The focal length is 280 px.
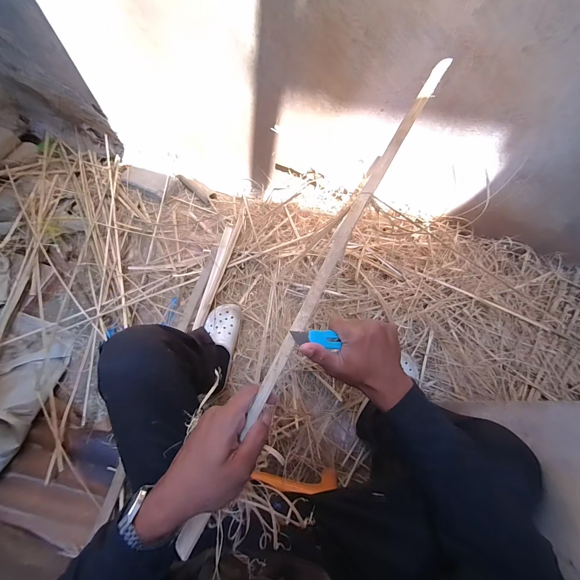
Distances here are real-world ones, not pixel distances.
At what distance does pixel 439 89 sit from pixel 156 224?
95.5cm

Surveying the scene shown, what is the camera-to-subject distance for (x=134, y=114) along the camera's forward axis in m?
1.081

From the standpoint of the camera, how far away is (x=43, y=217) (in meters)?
0.991

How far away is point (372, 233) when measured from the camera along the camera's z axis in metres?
0.896

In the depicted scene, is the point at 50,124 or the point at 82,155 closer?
the point at 82,155

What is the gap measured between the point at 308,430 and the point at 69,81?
1.397 meters

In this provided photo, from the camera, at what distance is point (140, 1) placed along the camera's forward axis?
66.5cm

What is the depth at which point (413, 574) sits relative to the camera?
37.2 cm

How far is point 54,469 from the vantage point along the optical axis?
2.307ft

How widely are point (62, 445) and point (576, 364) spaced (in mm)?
1413

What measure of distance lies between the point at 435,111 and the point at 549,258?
0.607 m

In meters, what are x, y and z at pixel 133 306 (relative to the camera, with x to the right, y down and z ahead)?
(-0.509, 0.054, 0.904)

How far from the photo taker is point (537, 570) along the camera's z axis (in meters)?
0.284

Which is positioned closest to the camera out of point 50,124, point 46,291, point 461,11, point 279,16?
point 461,11

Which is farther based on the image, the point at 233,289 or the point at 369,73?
the point at 233,289

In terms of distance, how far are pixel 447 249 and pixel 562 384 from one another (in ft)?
1.576

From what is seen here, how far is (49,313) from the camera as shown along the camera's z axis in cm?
91.8

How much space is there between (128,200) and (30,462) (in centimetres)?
86.1

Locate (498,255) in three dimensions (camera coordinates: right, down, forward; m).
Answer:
(0.657, -0.107, 0.878)

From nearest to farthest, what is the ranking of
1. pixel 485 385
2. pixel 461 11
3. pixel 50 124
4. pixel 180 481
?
pixel 180 481 → pixel 461 11 → pixel 485 385 → pixel 50 124

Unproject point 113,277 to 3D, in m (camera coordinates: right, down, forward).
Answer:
(-0.585, -0.040, 0.922)

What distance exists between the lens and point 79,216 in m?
1.033

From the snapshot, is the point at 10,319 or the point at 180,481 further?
the point at 10,319
